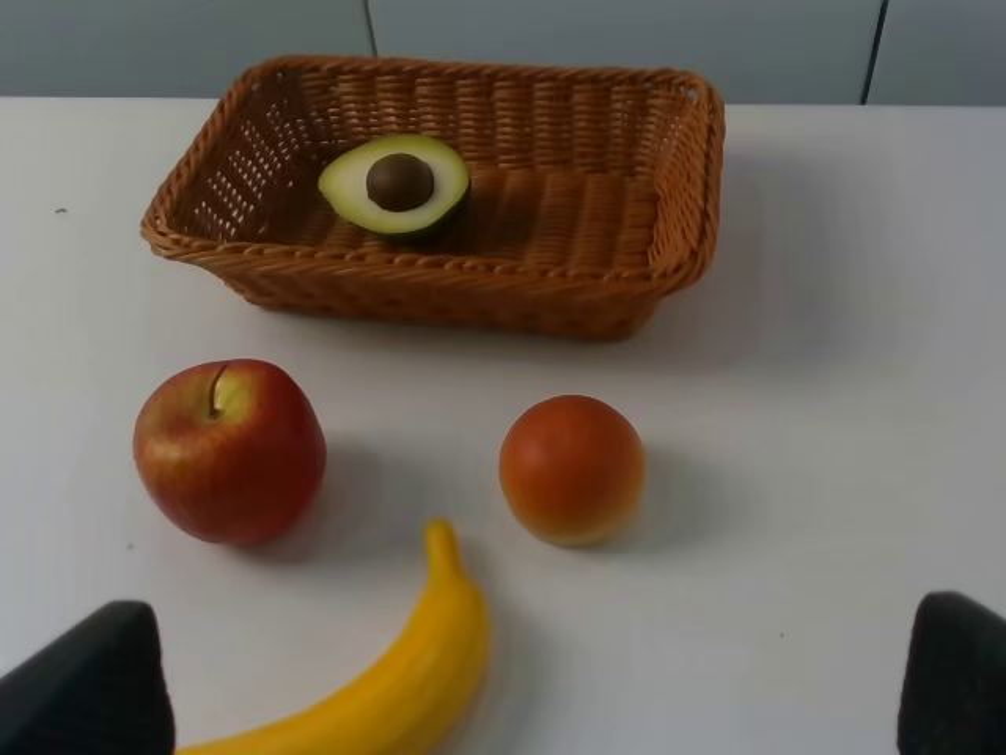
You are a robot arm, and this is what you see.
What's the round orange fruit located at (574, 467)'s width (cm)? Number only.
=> 6.4
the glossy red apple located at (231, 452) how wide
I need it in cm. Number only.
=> 7.6
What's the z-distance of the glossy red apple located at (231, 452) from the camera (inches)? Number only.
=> 15.5
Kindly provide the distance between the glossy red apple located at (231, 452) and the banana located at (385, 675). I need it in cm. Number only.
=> 11.1
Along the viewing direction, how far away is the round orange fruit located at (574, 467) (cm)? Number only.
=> 40.3
